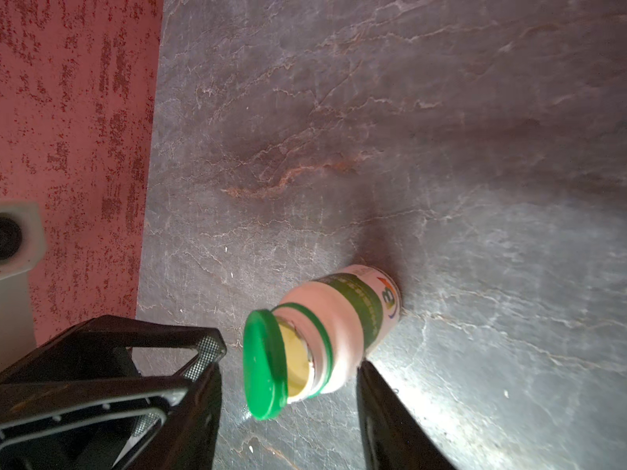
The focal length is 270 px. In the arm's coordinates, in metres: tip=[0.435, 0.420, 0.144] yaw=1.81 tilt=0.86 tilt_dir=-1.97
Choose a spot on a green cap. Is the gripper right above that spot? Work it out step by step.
Green cap: at (264, 361)
Spot straight below the gripper: (323, 354)
Offset right in the picture ≈ -0.009 m
Offset up in the picture ≈ 0.003 m
Picture right, in the arm's axes = (cos(yaw), sin(yaw)) = (cos(1.81), sin(1.81)) = (-0.237, 0.972)
Picture up, in the arm's axes = (-sin(yaw), cos(yaw)) = (-0.972, -0.237)
Move = offset right × picture right + offset up × picture up = -0.009 × (-0.237, 0.972) + 0.003 × (-0.972, -0.237) = (-0.001, -0.009) m
Goal = tip + move = (0.435, 0.420) + (-0.001, -0.009) = (0.434, 0.411) m
Distance to move = √((-0.001)² + (-0.009)²) = 0.009 m
Lined up (within 0.02 m)? 0.009 < 0.02, so yes
